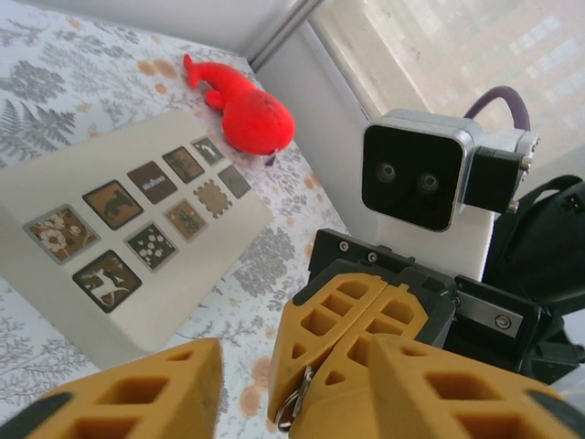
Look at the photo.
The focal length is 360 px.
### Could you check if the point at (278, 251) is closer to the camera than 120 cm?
yes

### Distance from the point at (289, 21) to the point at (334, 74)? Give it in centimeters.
14.9 cm

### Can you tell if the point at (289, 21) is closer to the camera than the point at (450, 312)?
no

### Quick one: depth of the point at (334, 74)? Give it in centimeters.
80.0 cm

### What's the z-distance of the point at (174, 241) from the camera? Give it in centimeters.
33.7 cm

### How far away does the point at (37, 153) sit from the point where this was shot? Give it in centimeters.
37.3 cm

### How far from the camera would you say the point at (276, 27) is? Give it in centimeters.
79.5 cm

